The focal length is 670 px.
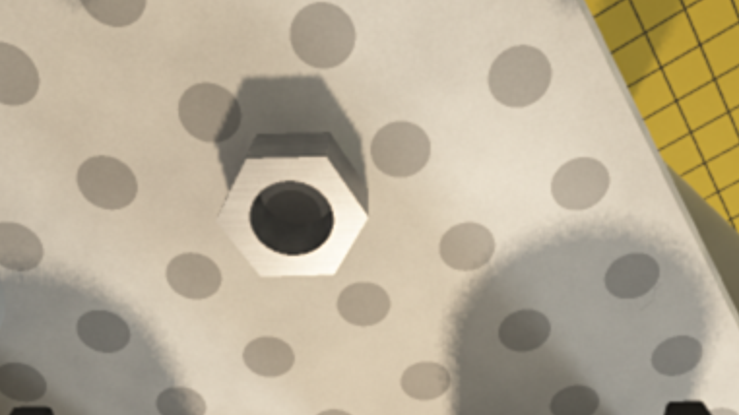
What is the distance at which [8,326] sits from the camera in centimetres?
19.7

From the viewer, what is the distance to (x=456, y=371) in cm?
20.5

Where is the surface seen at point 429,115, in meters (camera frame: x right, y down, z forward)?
(0.015, -0.023, 0.169)

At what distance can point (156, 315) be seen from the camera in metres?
0.20

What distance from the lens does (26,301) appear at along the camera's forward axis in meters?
0.19

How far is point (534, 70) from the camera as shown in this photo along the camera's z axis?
0.537 ft

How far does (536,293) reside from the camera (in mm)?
192

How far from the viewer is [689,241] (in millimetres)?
185

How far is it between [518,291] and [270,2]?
0.10 meters

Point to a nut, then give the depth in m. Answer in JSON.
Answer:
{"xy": [284, 237], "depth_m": 0.174}

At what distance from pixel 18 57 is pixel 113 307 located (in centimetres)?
7.3

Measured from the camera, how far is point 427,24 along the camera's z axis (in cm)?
15.9

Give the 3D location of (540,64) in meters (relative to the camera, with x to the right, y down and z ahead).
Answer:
(0.042, -0.035, 0.163)
